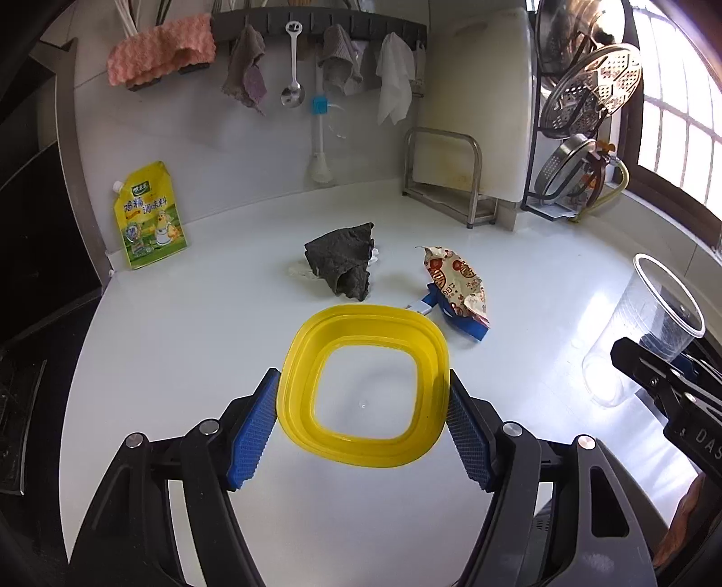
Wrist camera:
Input: is the dark grey rag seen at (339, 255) more than 20 cm across
Yes or no?
Output: No.
Input: With the printed snack wrapper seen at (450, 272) as the destination, does the metal stand seen at (460, 204) travel closer to the camera or farther from the camera?
Output: Closer.
Input: The dark grey rag is where the metal stand seen at (460, 204) needs to go. Does it have to move closer to the camera or farther from the camera?
Output: Closer.
Input: To reach the yellow seasoning pouch, does the printed snack wrapper need to go left or right, judging by the image?
Output: Left.
Input: Camera directions only: what left/right, up/down and forward/back move takes the metal stand seen at (460, 204) to the yellow seasoning pouch seen at (146, 215)? Measure in centimeters. Roughly is fine.
Output: Left by 58 cm, then down by 3 cm, then back by 12 cm.
Input: To bring the dark grey rag to the yellow seasoning pouch, should the robot move it toward the left or the right side of the image?
Output: Left.
